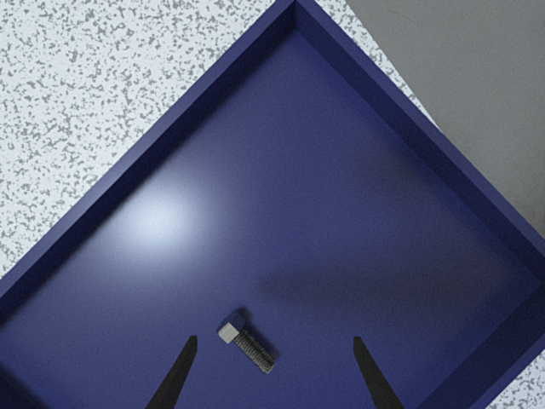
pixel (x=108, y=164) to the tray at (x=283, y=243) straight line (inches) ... 4.7
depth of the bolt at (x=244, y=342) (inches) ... 6.1
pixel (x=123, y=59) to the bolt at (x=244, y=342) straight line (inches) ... 7.3
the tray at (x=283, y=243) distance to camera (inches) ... 6.5
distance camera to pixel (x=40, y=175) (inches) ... 6.4
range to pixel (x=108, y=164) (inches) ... 6.5
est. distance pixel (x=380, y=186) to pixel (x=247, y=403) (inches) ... 6.3
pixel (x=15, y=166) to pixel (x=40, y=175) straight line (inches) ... 0.6
